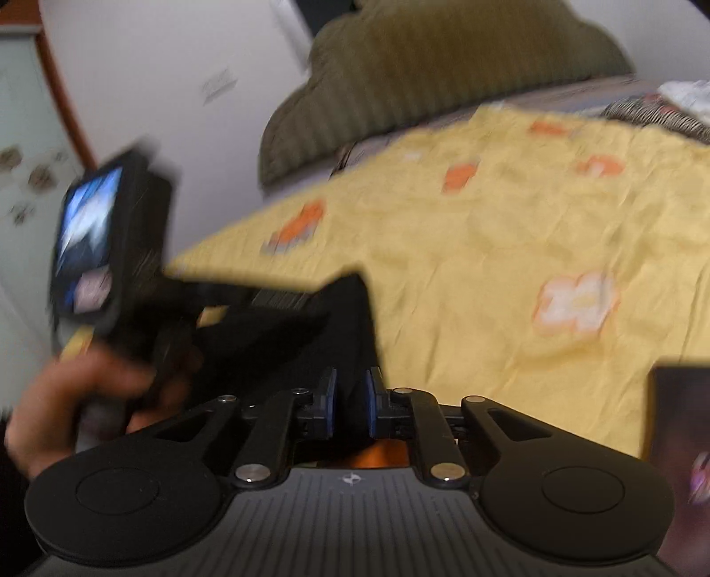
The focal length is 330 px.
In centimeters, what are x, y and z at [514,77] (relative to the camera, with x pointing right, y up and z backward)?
(71.5, 99.3, -112.3)

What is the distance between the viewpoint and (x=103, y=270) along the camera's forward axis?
12.5 cm

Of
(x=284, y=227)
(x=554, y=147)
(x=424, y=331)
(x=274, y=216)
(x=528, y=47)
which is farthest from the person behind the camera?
(x=528, y=47)

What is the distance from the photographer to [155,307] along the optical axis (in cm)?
14.7

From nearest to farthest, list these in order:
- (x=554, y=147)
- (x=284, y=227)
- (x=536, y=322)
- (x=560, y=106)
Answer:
(x=536, y=322), (x=554, y=147), (x=284, y=227), (x=560, y=106)

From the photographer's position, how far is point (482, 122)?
72.0cm

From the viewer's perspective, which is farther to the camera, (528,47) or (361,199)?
(528,47)

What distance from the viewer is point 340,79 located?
1.137 meters

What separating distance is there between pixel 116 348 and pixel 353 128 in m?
1.337

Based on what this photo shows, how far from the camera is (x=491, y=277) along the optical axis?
0.235m

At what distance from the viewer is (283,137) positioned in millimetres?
1260

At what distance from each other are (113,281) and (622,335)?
26.4 cm

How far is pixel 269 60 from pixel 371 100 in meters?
0.480

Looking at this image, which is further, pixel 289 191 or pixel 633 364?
pixel 289 191

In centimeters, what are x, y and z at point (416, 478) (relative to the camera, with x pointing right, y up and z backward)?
(1.2, -3.4, -5.6)

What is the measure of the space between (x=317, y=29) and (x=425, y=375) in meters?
1.512

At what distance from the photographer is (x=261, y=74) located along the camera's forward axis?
114.0 cm

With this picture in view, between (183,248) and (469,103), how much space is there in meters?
1.524

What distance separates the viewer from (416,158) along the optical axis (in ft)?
1.998

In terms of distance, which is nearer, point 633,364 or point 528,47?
point 633,364

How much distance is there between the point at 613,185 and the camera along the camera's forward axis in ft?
0.852

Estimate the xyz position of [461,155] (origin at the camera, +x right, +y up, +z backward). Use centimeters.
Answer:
(18.1, 24.3, -50.9)

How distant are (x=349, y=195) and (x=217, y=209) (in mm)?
1098
